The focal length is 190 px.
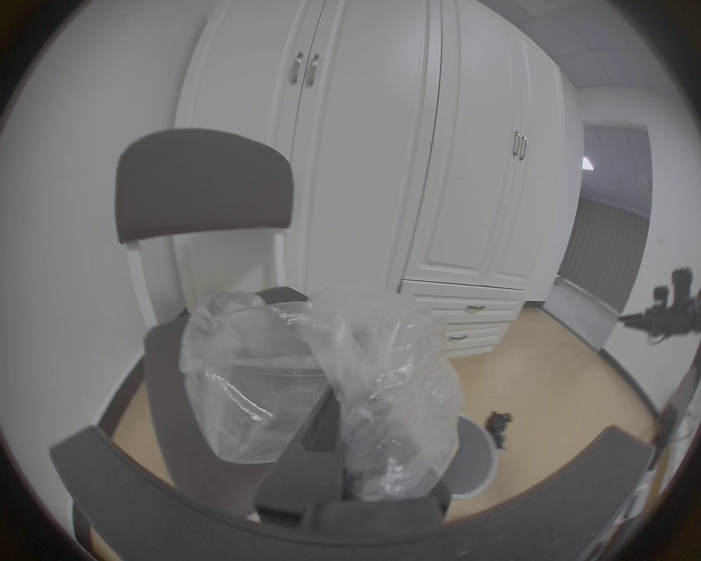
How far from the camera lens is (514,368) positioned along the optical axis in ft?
2.79

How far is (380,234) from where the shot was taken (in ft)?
1.89

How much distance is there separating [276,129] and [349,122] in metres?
0.20

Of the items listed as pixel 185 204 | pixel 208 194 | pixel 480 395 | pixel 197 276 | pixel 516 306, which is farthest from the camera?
pixel 516 306

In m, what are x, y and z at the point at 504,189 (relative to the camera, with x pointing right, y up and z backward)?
(0.590, 0.351, -0.552)

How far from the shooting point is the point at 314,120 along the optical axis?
413 millimetres

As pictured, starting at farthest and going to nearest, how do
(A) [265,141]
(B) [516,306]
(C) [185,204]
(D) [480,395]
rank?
1. (B) [516,306]
2. (D) [480,395]
3. (A) [265,141]
4. (C) [185,204]

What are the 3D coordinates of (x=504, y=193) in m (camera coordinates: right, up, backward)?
(0.595, 0.336, -0.560)

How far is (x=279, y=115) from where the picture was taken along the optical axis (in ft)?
1.29

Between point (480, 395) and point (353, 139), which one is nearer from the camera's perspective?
point (353, 139)

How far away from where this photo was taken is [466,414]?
0.60m

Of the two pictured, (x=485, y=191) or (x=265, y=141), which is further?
(x=485, y=191)

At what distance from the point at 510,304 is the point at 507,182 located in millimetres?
607

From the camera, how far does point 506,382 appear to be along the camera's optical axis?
756 millimetres

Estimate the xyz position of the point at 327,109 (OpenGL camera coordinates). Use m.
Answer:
(-0.062, 0.467, -0.402)

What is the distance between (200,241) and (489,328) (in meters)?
1.33

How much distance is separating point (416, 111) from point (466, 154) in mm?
215

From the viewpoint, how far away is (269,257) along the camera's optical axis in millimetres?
556

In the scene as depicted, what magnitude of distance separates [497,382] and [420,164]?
1.08m

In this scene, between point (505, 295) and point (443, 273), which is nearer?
point (443, 273)

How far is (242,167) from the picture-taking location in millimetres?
327

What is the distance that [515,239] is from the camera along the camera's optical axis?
651 millimetres

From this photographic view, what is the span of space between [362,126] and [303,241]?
0.37m
